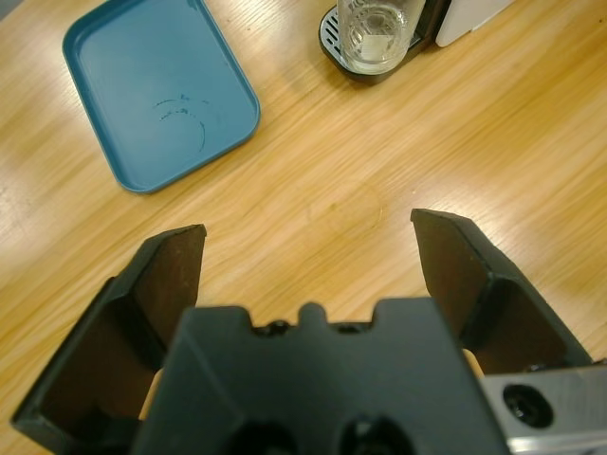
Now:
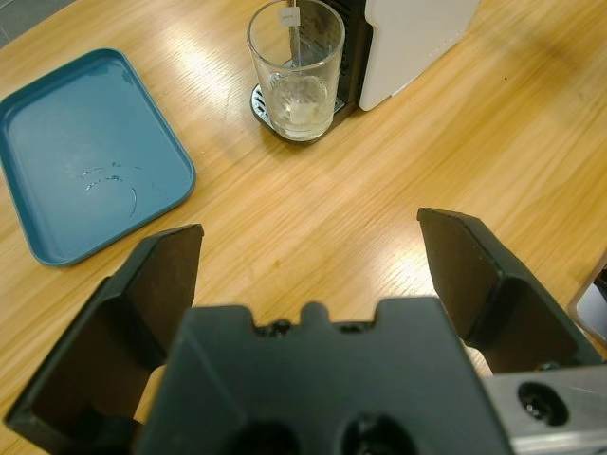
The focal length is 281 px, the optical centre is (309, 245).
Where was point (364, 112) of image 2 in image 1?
[439, 48]
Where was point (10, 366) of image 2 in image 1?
[103, 275]
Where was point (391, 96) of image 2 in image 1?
[470, 31]
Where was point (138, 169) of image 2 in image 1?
[206, 102]
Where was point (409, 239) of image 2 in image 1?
[467, 192]
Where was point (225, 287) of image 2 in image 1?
[285, 224]
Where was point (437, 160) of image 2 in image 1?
[513, 109]
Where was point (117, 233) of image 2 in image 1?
[189, 166]
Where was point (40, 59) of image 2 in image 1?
out of view
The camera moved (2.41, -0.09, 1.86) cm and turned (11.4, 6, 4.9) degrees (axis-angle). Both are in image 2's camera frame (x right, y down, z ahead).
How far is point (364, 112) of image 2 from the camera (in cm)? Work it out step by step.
In image 1: (439, 48)
Lens distortion: small
Without the rotation = (439, 48) rotated by (-11.4, -6, -4.9) degrees = (381, 120)
Disparity in x = 381 - 364 = 17 px
Pixels from centre = 381 - 309 = 72 px
Depth = (focal length * move right - pixels from centre * move ahead) / disparity = (281 * 2.41 - 72 * 1.86) / 17 = (677.21 - 133.92) / 17 = 543.29 / 17 = 32.0 cm
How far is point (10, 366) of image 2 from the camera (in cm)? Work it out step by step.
In image 1: (103, 275)
Lens distortion: too large to triangulate
Estimated depth ~ 23.9 cm
